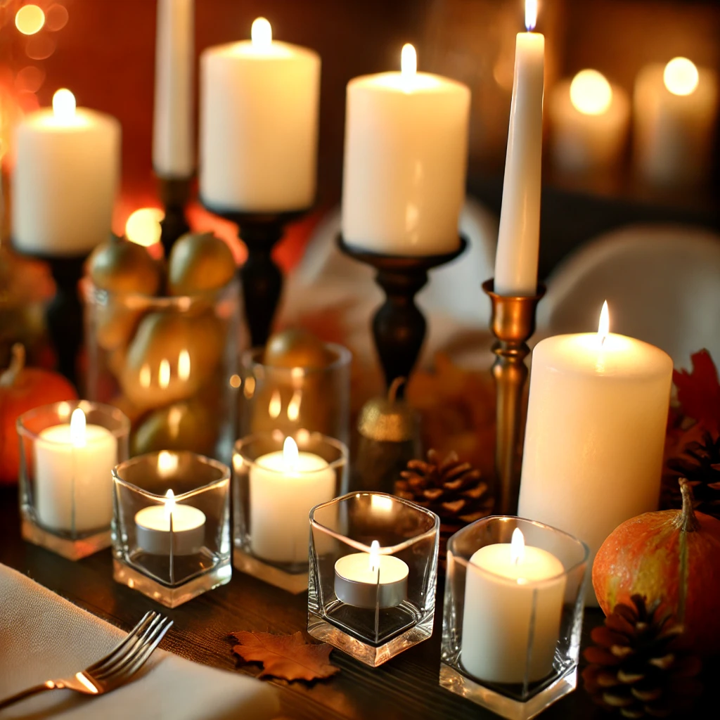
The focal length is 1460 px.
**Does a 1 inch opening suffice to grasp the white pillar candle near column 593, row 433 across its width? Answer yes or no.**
no

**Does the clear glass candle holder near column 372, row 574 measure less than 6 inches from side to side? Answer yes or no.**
yes

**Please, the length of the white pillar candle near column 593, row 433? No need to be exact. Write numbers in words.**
six inches

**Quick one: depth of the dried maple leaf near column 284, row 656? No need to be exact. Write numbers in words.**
twenty-nine inches

